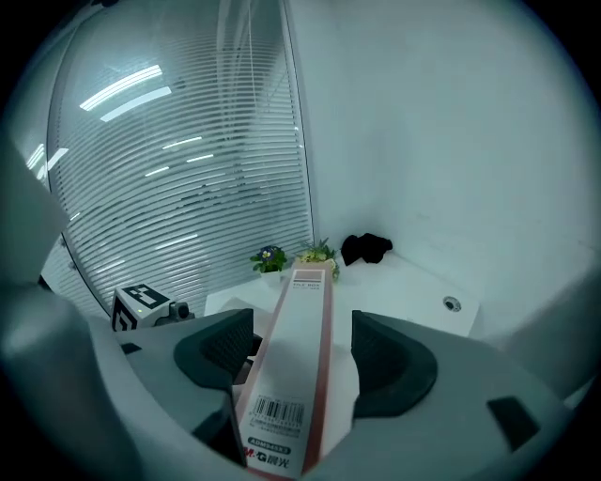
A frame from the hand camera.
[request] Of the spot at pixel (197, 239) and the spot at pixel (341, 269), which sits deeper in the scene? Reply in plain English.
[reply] Out of the spot at pixel (197, 239) and the spot at pixel (341, 269), the one further from the camera is the spot at pixel (341, 269).
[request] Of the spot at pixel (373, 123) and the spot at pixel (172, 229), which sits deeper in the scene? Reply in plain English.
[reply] Out of the spot at pixel (373, 123) and the spot at pixel (172, 229), the one further from the camera is the spot at pixel (373, 123).
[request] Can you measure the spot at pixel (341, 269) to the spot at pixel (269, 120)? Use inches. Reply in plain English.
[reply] The straight-line distance between the spot at pixel (341, 269) and the spot at pixel (269, 120) is 25.1 in.
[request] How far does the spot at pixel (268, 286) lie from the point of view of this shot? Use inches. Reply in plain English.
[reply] The z-distance from the camera to the spot at pixel (268, 286) is 20.4 in.
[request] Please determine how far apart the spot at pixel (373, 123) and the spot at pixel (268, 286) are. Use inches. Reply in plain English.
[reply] The segment joining the spot at pixel (373, 123) and the spot at pixel (268, 286) has a length of 31.1 in.
